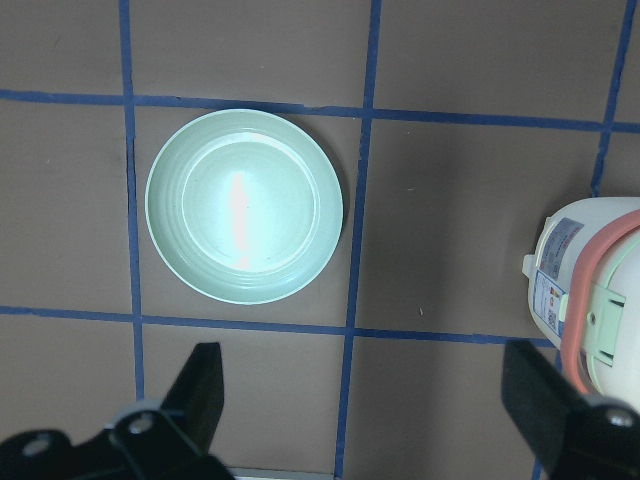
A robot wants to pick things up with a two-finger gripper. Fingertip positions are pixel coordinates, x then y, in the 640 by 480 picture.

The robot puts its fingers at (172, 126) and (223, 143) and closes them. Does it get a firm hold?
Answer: No

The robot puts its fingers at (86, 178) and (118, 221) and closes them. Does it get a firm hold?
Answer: No

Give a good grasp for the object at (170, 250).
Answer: [[189, 112], [213, 152]]

